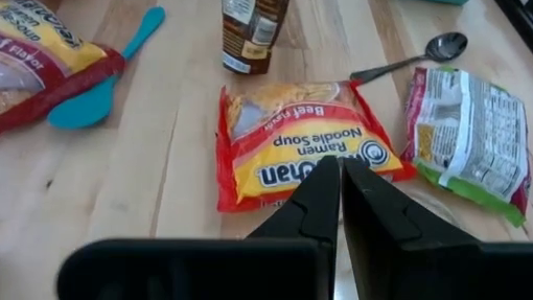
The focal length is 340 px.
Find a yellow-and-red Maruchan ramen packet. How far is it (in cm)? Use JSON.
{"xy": [290, 123], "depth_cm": 25.8}
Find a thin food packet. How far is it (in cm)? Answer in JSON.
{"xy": [466, 152], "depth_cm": 27.5}
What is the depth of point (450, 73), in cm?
34.6
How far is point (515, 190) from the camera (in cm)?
27.5
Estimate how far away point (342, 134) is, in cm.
26.2
